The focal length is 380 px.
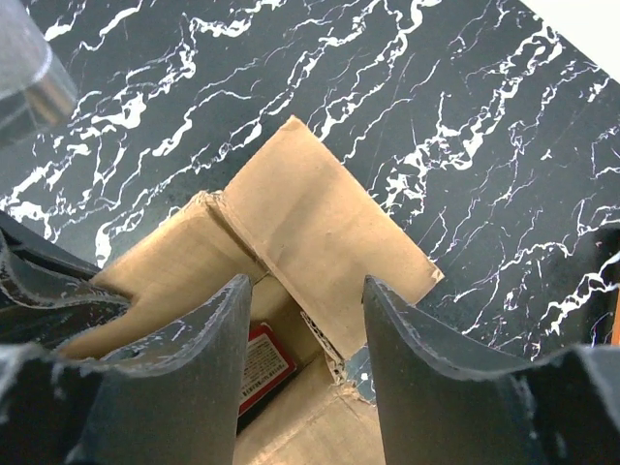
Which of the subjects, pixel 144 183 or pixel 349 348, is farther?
pixel 144 183

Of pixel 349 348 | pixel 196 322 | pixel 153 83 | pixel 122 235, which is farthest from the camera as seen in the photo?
pixel 153 83

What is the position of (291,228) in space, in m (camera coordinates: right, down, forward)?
(-0.010, -0.004, 0.161)

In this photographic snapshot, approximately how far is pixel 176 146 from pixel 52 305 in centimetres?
29.6

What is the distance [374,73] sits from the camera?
419 millimetres

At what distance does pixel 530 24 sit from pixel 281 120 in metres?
0.32

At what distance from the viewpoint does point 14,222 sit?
0.14 m

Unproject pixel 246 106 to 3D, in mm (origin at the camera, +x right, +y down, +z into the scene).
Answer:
(-72, -140, 405)

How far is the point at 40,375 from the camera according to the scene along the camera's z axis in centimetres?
3.8

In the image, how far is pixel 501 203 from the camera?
40.7cm

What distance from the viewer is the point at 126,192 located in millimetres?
384

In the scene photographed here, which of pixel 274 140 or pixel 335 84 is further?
pixel 335 84

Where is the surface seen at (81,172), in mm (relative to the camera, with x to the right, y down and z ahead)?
(-237, -65, 384)

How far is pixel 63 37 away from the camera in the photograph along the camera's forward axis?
0.40 m

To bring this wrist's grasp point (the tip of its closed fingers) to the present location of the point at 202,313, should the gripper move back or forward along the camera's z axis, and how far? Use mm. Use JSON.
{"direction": "back", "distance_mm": 46}

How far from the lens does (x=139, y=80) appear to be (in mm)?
402

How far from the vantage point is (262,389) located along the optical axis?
0.29 meters

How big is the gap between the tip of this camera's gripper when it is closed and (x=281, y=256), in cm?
2.0

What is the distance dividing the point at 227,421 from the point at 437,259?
12.92 inches

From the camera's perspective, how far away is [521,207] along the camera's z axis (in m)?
0.41

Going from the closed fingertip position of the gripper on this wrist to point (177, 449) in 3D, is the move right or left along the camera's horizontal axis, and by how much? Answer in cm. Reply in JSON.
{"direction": "left", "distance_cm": 2.4}

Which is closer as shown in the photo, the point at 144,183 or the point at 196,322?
the point at 196,322

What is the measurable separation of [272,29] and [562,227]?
385 mm

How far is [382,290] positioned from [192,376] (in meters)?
0.07

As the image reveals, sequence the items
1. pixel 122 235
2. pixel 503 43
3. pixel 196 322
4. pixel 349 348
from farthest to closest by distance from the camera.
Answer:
pixel 503 43 → pixel 122 235 → pixel 349 348 → pixel 196 322

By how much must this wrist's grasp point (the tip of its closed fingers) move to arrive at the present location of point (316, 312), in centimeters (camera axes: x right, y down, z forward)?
(0.3, 1.3, 1.1)

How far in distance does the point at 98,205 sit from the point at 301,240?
308mm
